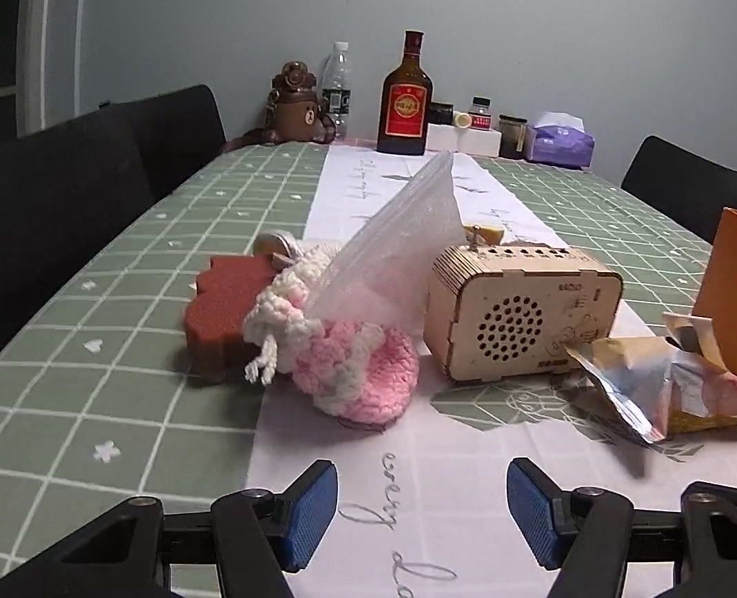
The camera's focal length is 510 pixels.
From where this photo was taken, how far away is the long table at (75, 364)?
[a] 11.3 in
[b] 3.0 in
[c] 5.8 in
[a]
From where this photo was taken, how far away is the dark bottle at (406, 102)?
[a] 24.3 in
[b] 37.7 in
[b]
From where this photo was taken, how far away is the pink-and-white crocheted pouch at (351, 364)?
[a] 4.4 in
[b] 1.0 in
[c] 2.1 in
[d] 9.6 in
[d]
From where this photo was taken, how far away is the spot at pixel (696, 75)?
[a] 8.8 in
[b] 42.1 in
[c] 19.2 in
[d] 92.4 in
[b]
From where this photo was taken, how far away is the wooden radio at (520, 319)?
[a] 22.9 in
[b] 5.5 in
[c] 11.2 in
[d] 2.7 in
[c]
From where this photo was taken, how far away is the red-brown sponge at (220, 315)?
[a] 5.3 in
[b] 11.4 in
[b]
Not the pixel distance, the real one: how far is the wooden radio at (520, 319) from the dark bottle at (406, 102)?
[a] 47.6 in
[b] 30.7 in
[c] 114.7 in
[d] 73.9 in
[b]
